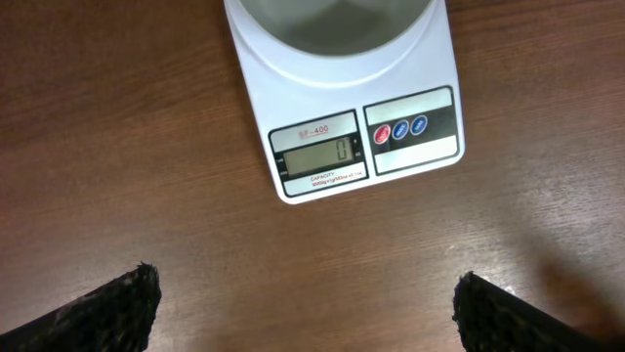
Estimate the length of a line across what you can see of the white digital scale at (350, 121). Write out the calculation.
Actual size ≈ 15.2 cm
Edges: (252, 104), (453, 53)
Apparent size = √((453 − 252)² + (104 − 53)²) = 207 px
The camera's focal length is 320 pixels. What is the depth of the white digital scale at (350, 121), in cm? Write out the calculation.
Distance = focal length × actual size / apparent size = 320 × 15.2 / 207 = 23.5 cm
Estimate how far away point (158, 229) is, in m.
0.273
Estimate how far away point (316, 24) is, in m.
0.208
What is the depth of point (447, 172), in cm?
26.9
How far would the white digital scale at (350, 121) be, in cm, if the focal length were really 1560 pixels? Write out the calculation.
Distance = focal length × actual size / apparent size = 1560 × 15.2 / 207 = 114.6 cm
